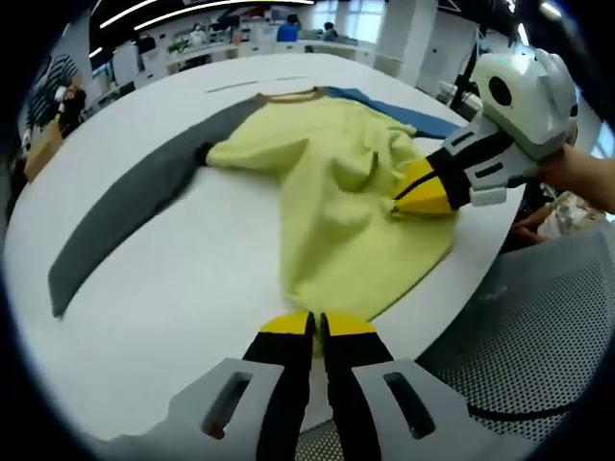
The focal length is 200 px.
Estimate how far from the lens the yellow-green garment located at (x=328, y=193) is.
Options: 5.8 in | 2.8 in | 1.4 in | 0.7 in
5.8 in
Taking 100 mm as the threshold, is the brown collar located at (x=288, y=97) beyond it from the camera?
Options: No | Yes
Yes
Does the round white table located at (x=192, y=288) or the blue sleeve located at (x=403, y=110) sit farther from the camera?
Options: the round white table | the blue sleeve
the blue sleeve
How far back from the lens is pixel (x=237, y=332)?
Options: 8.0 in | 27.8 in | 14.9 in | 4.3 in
4.3 in
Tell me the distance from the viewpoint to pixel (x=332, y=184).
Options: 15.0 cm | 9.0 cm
15.0 cm
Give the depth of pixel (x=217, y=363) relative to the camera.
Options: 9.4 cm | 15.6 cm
9.4 cm
